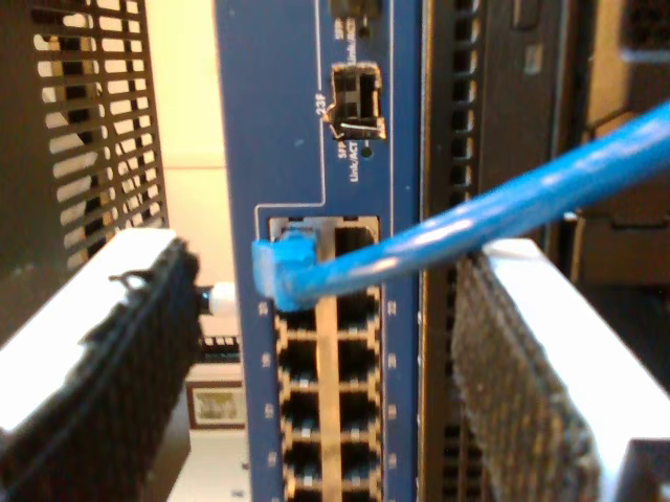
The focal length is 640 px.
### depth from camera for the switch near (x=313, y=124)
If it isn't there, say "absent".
142 mm

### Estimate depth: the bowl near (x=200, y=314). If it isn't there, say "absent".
absent

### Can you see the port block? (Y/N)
Y

